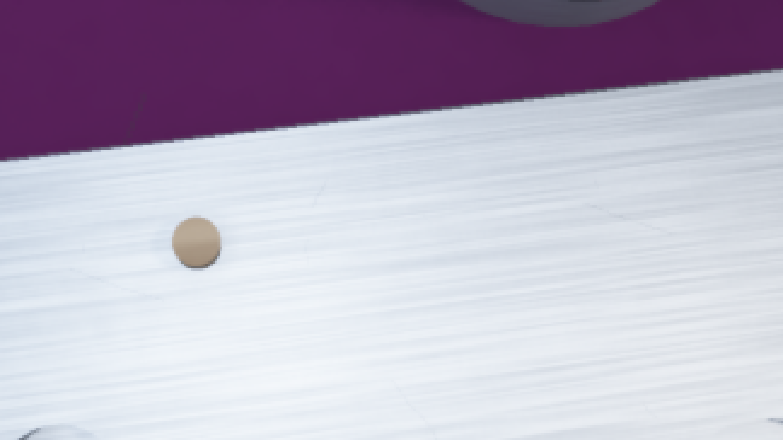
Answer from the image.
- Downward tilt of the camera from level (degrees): 80°
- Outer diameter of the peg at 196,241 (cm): 0.7 cm
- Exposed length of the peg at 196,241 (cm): 0.7 cm
